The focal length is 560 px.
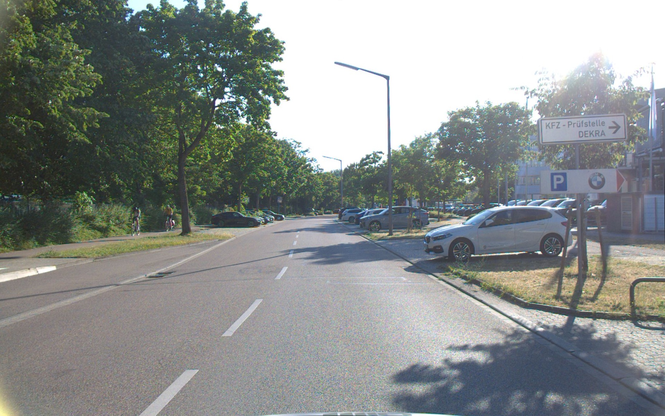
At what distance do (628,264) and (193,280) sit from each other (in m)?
10.5

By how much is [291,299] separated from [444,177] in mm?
42224

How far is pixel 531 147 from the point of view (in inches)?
490

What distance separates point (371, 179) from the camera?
172 feet

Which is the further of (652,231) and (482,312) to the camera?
(652,231)

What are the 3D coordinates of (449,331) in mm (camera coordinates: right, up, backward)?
(1442, -1568, -7246)

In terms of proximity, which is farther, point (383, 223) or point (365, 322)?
point (383, 223)

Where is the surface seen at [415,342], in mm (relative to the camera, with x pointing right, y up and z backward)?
(921, -1561, -6648)

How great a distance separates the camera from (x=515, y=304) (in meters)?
9.14

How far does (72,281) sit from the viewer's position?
13.8m

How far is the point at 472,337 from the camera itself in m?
6.90

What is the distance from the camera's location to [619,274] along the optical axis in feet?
37.7

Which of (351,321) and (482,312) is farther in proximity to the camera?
(482,312)

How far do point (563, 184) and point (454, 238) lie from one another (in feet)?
178

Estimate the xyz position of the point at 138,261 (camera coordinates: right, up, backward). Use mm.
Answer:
(-6865, -1859, -19257)

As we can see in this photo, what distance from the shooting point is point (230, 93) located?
33.7 m

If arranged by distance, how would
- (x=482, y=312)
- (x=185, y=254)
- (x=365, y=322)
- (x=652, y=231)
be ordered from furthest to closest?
(x=652, y=231) > (x=185, y=254) > (x=482, y=312) > (x=365, y=322)

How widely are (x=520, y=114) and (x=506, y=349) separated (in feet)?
103

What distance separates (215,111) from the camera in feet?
112

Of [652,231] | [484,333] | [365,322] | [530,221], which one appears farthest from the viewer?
[652,231]

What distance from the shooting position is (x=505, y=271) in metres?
12.9

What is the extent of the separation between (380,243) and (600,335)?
1889cm

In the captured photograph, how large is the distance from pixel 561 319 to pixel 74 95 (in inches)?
612
